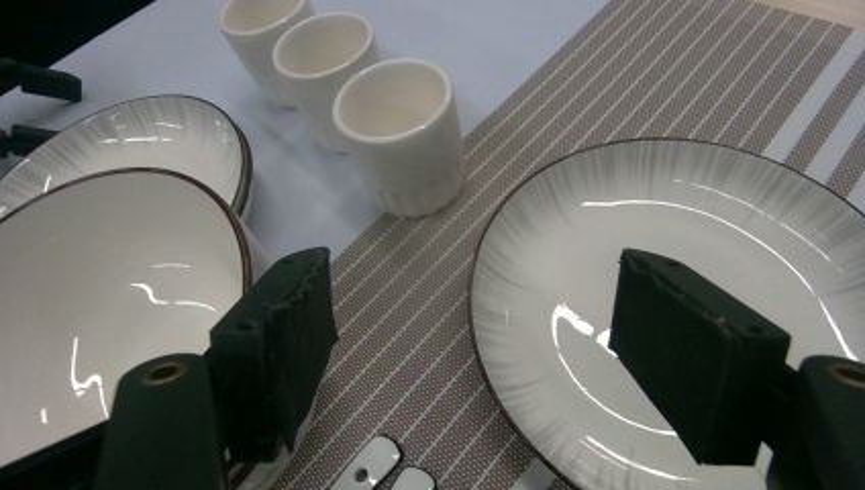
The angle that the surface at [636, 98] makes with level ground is 0°.
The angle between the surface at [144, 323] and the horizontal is 40°.
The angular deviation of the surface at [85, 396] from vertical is 49°.
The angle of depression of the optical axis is 58°.
